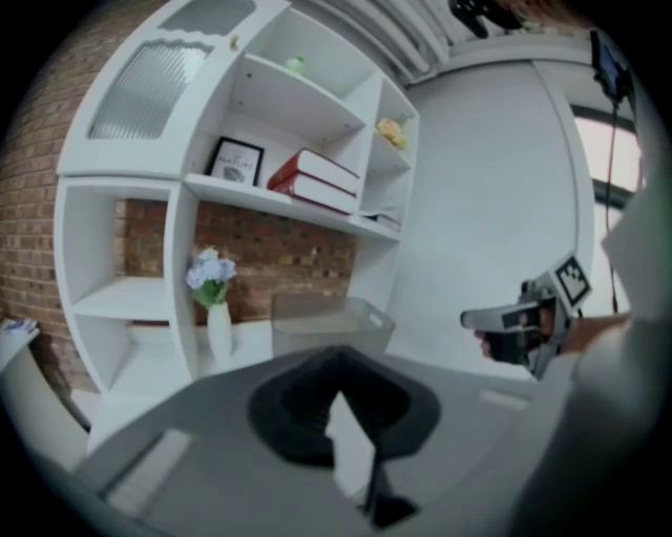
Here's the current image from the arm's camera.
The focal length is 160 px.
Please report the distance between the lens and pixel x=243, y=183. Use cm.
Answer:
39.5 centimetres.
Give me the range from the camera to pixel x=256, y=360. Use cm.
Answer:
46.7 centimetres.
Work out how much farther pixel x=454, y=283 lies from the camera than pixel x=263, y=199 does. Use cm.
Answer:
40.8 centimetres.
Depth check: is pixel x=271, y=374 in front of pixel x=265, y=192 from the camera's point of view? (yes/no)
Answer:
Yes.
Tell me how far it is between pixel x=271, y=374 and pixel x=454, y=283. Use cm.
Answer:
91.9 centimetres.
